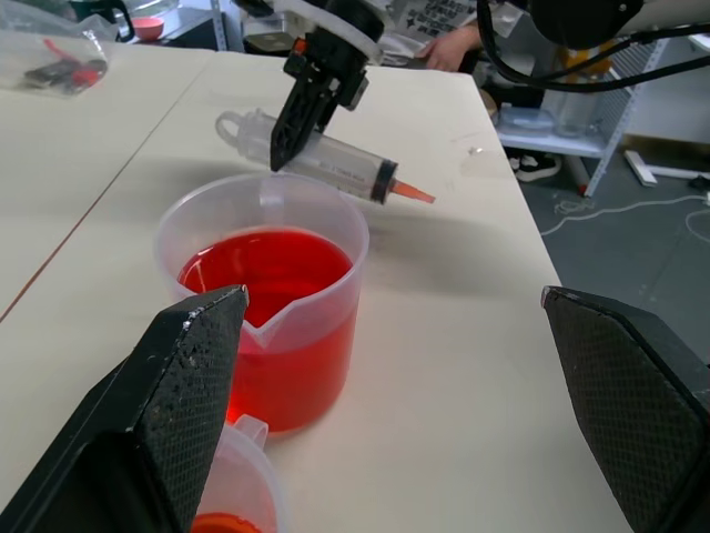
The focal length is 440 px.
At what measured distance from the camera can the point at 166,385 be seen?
63mm

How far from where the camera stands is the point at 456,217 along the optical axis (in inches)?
14.77

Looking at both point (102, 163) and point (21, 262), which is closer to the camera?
point (21, 262)

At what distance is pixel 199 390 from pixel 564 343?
0.232 ft

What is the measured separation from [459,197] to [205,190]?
0.25 meters

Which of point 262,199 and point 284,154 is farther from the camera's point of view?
point 284,154

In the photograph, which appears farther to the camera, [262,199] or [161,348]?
[262,199]

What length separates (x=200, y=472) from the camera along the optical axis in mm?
72

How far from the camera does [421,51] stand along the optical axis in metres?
0.98

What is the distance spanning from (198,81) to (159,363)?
22.38 inches

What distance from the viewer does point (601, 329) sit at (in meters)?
0.08

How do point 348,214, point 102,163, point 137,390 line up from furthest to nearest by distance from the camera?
point 102,163
point 348,214
point 137,390

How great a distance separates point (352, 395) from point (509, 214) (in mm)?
231

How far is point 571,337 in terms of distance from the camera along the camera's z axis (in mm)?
86

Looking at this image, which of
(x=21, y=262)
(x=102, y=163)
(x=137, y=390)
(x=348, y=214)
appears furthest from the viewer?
(x=102, y=163)

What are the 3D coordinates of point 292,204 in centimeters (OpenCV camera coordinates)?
(-3.3, -3.3, 23.0)

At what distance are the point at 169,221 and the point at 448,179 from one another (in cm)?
29.2

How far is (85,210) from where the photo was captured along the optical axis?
1.115 feet

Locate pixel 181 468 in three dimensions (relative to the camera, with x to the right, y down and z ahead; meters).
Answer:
(-0.026, 0.030, 0.066)

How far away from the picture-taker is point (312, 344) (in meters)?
0.18

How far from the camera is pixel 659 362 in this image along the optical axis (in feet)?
0.21

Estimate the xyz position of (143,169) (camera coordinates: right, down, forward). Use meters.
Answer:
(-0.188, -0.088, 0.388)
